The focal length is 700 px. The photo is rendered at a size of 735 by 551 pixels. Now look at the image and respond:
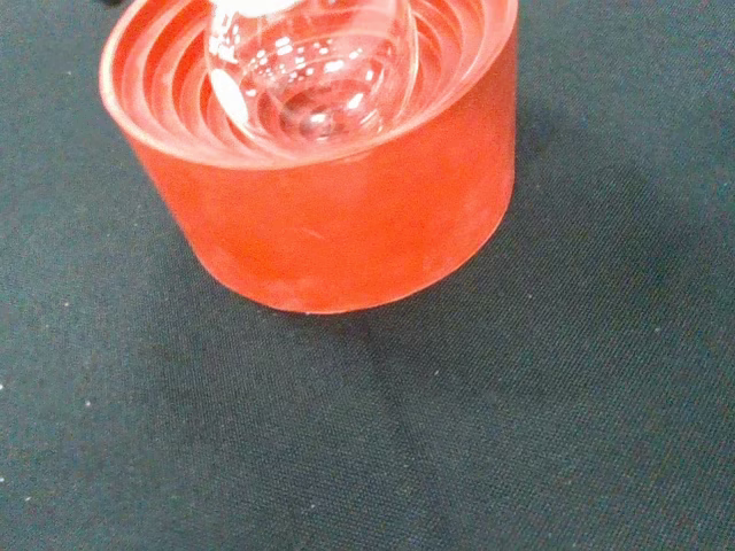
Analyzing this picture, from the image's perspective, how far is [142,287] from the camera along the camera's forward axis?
185mm

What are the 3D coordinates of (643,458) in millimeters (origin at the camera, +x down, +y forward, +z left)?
(35, 137, -53)

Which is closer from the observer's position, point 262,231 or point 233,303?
point 262,231

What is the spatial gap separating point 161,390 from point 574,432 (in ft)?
0.305

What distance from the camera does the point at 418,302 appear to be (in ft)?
0.552

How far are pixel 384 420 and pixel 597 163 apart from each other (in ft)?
0.295

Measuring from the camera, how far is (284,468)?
0.148 meters

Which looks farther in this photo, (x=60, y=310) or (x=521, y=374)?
(x=60, y=310)

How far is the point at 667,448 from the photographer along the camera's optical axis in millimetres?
138

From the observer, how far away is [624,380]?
0.148m

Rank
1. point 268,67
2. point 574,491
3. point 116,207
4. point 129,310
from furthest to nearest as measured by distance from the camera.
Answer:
point 116,207 > point 129,310 > point 268,67 > point 574,491

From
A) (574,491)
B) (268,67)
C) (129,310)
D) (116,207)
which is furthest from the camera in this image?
(116,207)

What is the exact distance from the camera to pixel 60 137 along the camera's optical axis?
230 millimetres

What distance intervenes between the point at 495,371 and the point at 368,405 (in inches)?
1.14

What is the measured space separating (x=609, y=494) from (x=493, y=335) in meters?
0.041

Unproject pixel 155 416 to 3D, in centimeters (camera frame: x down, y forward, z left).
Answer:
(3.2, 16.1, 4.9)

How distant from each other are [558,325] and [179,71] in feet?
0.357

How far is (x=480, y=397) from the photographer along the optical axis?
151mm

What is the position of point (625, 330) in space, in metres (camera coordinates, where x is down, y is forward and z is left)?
(0.012, 0.155, -0.056)

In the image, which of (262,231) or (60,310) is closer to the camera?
(262,231)

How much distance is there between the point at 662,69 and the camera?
202 millimetres

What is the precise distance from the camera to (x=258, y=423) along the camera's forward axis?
156 millimetres
